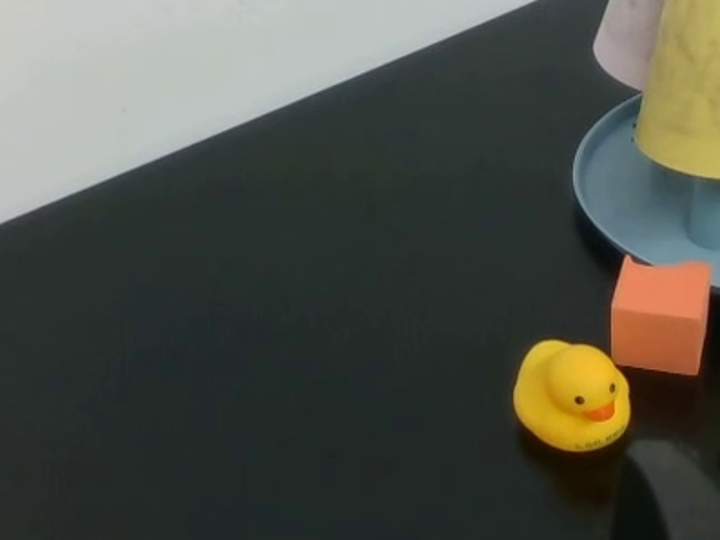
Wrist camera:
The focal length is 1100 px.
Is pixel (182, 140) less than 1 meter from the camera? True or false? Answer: True.
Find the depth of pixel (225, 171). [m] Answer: 0.655
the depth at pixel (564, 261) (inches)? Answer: 22.1
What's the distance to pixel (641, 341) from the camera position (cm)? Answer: 49.5
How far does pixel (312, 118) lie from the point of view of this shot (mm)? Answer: 693
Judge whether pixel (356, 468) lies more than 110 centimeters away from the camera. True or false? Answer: False.
